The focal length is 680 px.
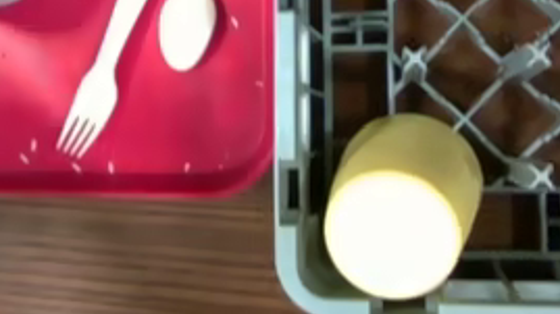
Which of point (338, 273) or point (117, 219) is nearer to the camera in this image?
point (338, 273)

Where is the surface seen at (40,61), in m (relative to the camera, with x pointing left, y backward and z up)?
(0.152, -0.425, 0.061)

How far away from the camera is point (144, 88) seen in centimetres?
41.2

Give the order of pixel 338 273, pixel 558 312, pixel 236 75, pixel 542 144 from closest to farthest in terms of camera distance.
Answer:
pixel 558 312, pixel 338 273, pixel 542 144, pixel 236 75

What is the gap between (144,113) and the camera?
413mm

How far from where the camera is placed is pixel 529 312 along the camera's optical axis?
0.28 metres

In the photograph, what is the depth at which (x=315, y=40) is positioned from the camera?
370 mm

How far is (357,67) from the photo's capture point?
0.38 metres

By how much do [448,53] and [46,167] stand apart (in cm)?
25.5

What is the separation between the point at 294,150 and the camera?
29.8 cm

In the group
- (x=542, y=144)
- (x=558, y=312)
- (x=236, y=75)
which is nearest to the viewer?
(x=558, y=312)

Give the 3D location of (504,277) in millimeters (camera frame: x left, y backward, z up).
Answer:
(-107, -329, -57)

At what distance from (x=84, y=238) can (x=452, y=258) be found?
0.24 meters

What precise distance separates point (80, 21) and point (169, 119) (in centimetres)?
8.6

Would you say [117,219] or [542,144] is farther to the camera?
[117,219]

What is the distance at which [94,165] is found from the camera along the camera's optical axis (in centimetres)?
42.0

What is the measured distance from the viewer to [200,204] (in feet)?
1.35

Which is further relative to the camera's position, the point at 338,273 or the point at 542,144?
the point at 542,144

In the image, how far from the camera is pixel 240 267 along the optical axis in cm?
41.0

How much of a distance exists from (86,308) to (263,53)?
0.637ft

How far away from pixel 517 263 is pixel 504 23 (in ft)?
0.43

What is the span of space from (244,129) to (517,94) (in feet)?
0.51

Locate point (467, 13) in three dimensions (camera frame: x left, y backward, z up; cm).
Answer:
(-9.8, -35.0, 7.6)
